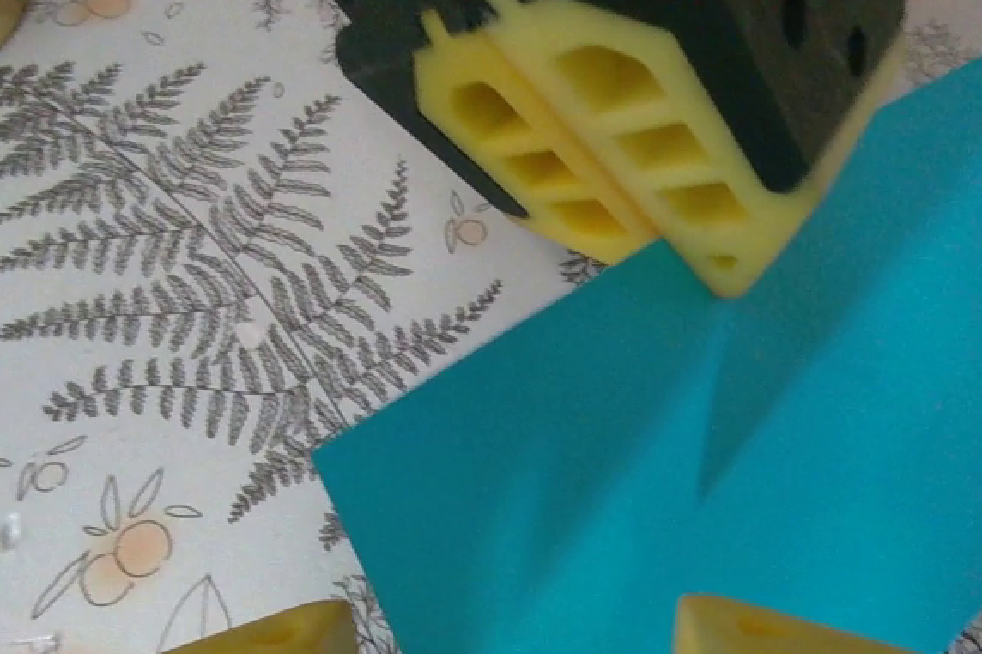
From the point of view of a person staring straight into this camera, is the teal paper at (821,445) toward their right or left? Left
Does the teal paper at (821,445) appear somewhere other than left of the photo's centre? Yes
